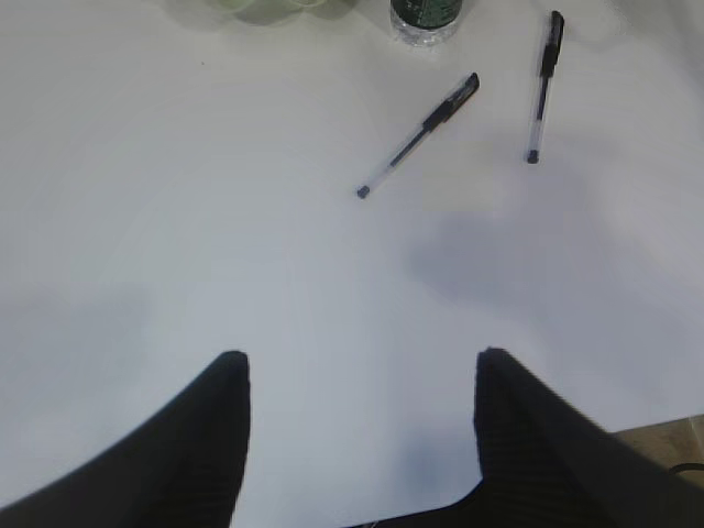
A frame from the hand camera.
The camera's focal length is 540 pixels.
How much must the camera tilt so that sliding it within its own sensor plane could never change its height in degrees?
15°

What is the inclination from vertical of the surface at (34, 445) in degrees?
90°

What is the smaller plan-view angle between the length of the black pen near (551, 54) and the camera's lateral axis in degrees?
76°

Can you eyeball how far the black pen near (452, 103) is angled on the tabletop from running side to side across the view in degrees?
46°

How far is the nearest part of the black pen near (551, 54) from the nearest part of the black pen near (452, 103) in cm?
5 cm

